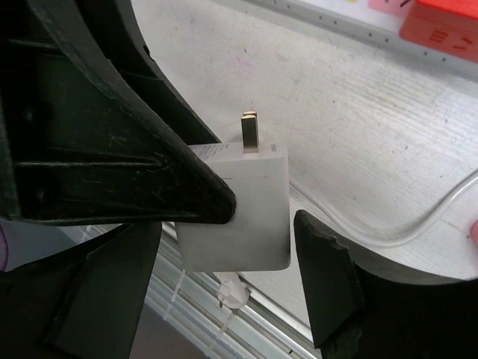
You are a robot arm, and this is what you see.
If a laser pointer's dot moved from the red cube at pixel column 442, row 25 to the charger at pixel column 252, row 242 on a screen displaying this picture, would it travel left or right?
Left
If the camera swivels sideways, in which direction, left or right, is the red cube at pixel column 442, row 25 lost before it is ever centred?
Left
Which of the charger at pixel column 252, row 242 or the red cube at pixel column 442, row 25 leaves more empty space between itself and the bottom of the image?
The red cube
